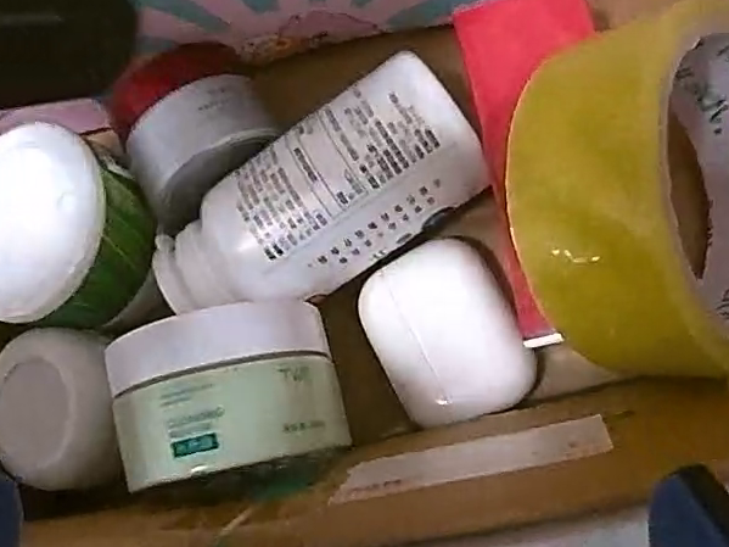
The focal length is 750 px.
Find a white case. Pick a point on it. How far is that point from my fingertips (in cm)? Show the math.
Where the fingertips would meet: at (337, 471), depth ≈ 12.9 cm
White case: at (444, 331), depth ≈ 21.7 cm
Ahead = object depth - fingertip depth = 21.7 - 12.9 = 8.8 cm
Right of the fingertips ≈ 3.2 cm
Down from the fingertips ≈ -1.7 cm
Straight-line distance = √(ahead² + right² + down²) = √(8.8² + 3.2² + (-1.7)²) = 9.5 cm
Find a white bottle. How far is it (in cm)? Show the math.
Pixel: (341, 185)
Opposite edges: (270, 143), (361, 273)
Size in the image = √((361 - 270)² + (273 - 143)²) = 159 px
Real size ≈ 4.8 cm
Depth = focal length × real size / size in the image = 750 × 4.8 / 159 = 22.6 cm
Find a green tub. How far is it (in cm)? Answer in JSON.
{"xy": [49, 228], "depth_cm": 22.3}
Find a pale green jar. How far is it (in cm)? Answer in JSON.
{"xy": [225, 392], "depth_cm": 19.2}
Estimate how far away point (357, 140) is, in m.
0.21
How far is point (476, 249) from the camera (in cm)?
23.1
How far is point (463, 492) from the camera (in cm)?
15.3
